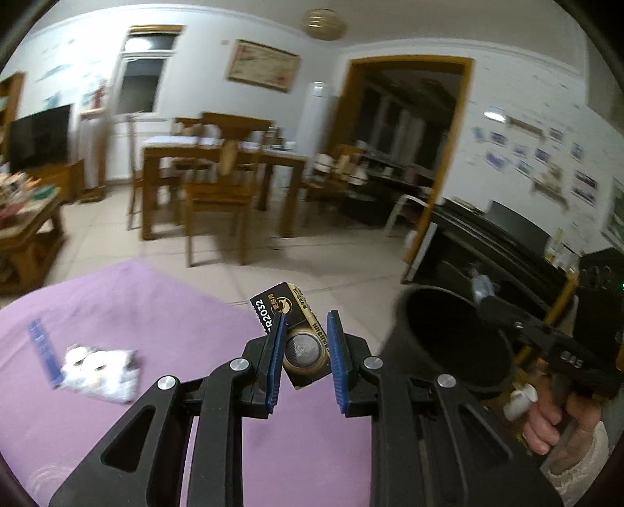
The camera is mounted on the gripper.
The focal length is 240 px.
Find a purple tablecloth and give the pixel. Answer in JSON. Answer: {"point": [156, 312]}
Find the dark doorway. Give the pixel, then the depth in meters. Answer in JSON. Answer: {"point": [410, 137], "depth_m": 4.60}
distance from camera to the spot at pixel <289, 95>? Use meters. Answer in JSON. Answer: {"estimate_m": 3.08}
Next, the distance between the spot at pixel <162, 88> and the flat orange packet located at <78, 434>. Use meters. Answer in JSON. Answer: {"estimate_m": null}
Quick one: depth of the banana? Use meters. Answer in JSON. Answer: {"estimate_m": null}
distance camera the black round bin
Use meters. Answer in JSON. Answer: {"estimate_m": 0.47}
